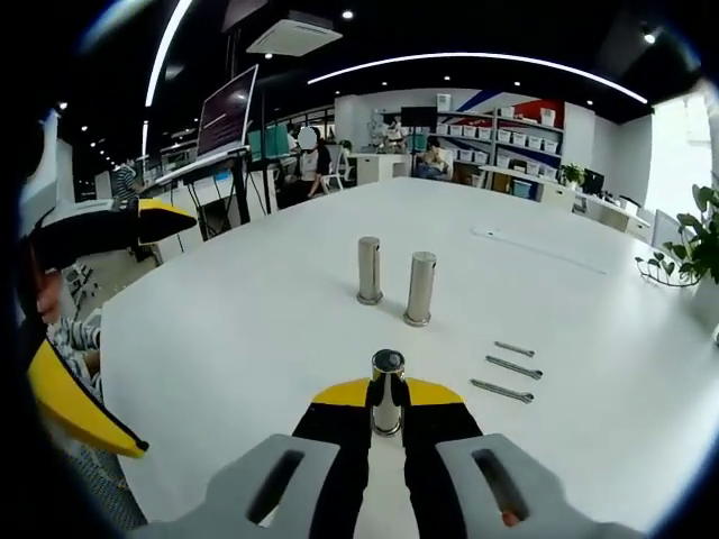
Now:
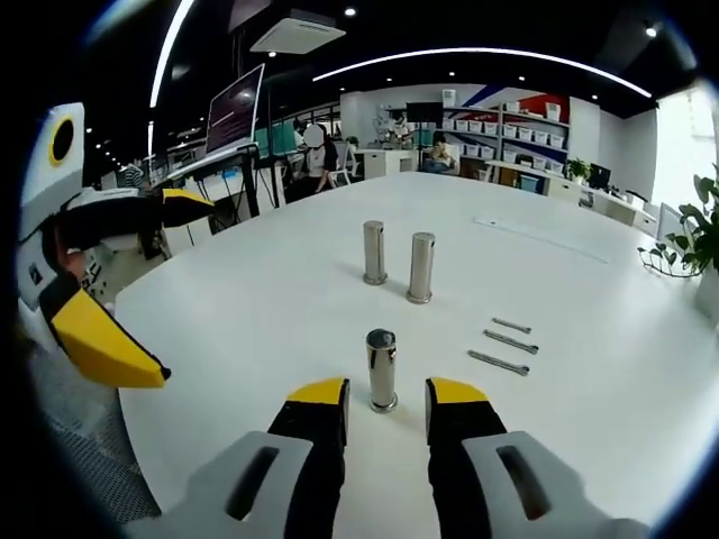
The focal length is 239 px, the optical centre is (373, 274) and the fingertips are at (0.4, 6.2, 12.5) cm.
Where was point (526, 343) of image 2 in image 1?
[530, 368]
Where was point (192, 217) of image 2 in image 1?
[172, 230]
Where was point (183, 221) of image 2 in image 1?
[162, 235]
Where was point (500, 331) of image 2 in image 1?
[503, 356]
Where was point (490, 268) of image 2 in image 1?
[490, 285]
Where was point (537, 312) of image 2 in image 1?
[540, 332]
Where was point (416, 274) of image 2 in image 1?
[414, 296]
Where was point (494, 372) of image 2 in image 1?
[497, 400]
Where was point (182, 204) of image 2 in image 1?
[160, 217]
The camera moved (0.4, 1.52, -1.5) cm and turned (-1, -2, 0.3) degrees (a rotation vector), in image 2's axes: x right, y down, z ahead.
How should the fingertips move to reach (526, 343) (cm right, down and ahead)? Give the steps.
Match in image 1: (530, 368)
Lens distortion: too large to triangulate
Depth ≈ 16.8 cm
Right of the camera ≈ 13.0 cm
Down from the camera ≈ 5.8 cm
Offset = (right, down, depth) − fingertips = (13.0, 5.8, 16.8) − (0.4, 6.2, 12.5) = (12.6, -0.4, 4.3) cm
If I closed now, would that point be between the fingertips? no
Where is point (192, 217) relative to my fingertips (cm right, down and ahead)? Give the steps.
Match in image 1: (172, 230)
Lens distortion: too large to triangulate
Depth ≈ 14.8 cm
Right of the camera ≈ -14.7 cm
Down from the camera ≈ -4.7 cm
Offset = (right, down, depth) − fingertips = (-14.7, -4.7, 14.8) − (0.4, 6.2, 12.5) = (-15.1, -10.9, 2.3) cm
If I closed now, would that point be between the fingertips? no
